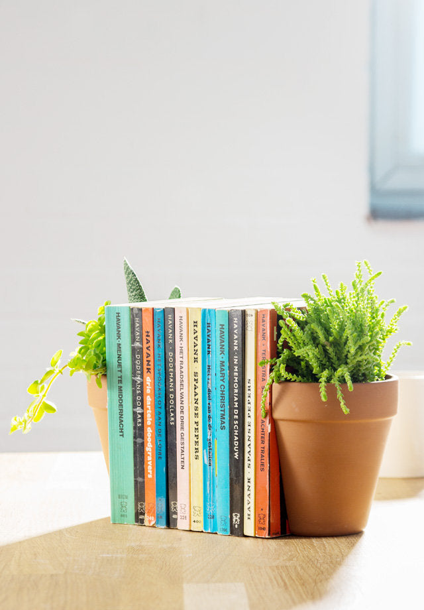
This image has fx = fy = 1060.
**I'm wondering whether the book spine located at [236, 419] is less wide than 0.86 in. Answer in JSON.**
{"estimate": true}

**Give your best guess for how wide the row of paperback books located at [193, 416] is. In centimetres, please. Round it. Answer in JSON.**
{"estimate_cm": 13}

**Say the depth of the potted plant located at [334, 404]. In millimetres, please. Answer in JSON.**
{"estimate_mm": 815}

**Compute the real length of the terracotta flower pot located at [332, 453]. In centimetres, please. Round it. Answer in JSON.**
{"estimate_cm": 12}

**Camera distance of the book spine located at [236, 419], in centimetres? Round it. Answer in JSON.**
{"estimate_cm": 85}

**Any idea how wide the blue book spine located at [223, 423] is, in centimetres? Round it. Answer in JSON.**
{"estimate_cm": 1}

